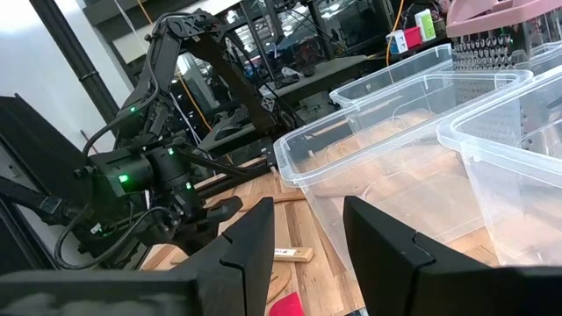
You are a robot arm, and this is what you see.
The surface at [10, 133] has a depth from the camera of 2150 mm.
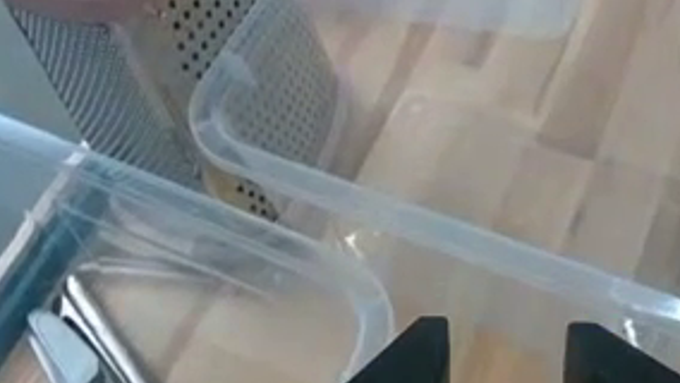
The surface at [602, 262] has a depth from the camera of 442 mm.
